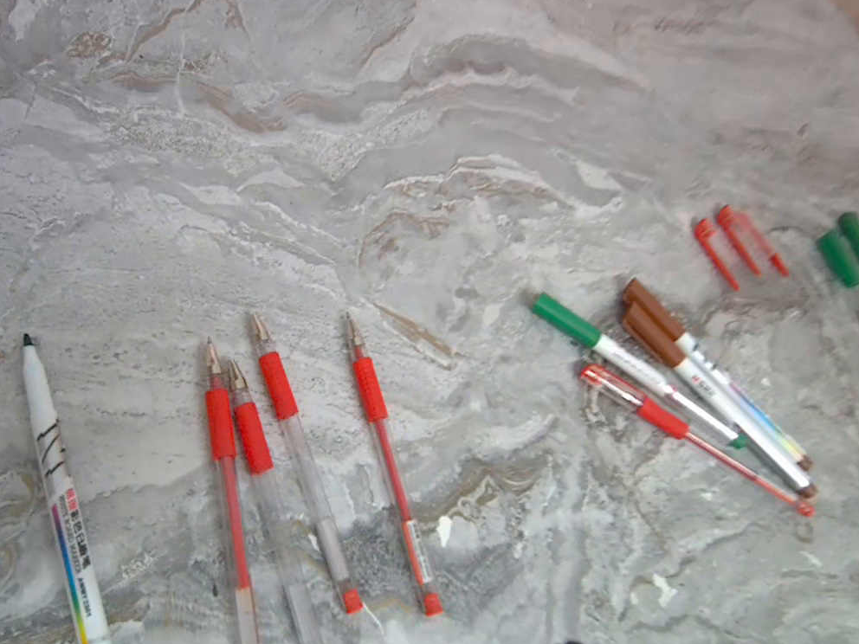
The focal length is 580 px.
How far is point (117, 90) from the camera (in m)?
0.321
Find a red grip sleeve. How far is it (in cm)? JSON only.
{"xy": [280, 391], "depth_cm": 27.2}
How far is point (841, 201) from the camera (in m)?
0.464
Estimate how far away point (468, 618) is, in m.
0.262
